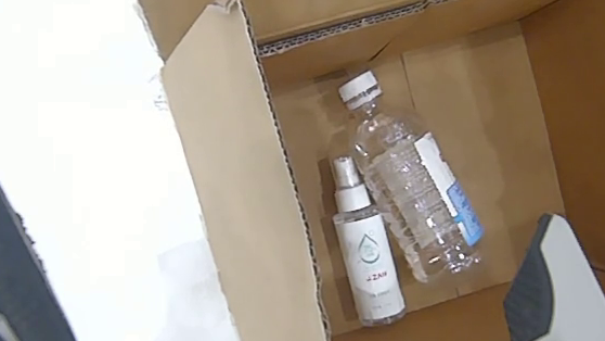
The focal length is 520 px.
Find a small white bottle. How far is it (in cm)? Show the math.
Position in the image: (358, 223)
Endpoints: (341, 155), (385, 324)
Span in the image = √((385 − 341)² + (324 − 155)²) = 175 px
Physical span ≈ 14.0 cm
Distance from the camera = focal length × physical span ÷ span in the image = 520 × 14.0 ÷ 175 = 41.6 cm
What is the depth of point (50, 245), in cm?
43.8
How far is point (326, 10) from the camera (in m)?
0.278
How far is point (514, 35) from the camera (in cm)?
45.0
